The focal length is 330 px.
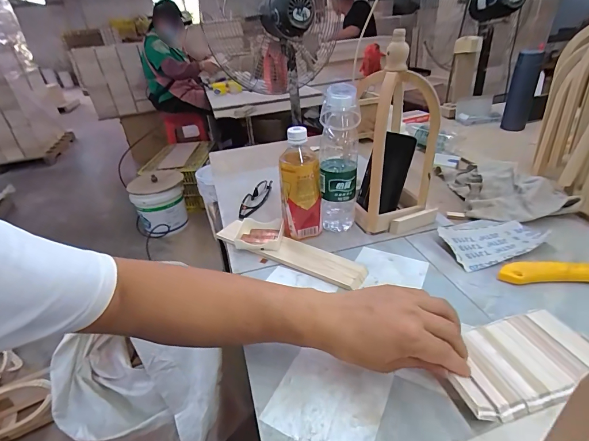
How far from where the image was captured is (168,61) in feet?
7.291

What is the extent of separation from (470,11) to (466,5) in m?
0.067

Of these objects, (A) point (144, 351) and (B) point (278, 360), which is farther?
(A) point (144, 351)

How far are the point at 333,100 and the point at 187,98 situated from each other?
2286mm

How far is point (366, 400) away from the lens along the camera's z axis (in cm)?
33.0

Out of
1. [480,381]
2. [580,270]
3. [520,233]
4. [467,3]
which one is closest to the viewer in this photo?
[480,381]

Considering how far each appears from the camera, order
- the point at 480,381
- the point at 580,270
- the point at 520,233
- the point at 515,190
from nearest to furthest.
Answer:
the point at 480,381, the point at 580,270, the point at 520,233, the point at 515,190

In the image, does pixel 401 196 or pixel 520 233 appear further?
pixel 401 196

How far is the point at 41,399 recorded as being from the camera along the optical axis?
1071mm

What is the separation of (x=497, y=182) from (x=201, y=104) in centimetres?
231.8

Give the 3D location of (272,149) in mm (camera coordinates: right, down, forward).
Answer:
(-66, -217, 1005)

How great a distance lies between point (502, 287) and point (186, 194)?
1892mm

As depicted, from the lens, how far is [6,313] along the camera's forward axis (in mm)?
262

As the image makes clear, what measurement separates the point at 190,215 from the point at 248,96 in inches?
32.07

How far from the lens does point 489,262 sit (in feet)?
1.625

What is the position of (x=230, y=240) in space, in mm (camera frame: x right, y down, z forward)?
(-111, 34, 571)

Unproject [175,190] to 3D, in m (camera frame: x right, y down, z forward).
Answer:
(-0.697, -0.174, 1.931)

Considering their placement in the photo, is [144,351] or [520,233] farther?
[144,351]

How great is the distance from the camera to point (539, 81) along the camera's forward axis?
0.897 meters

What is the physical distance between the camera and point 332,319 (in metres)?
0.320

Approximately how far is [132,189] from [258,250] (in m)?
1.556

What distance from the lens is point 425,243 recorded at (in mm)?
553

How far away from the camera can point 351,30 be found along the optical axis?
2.368 m
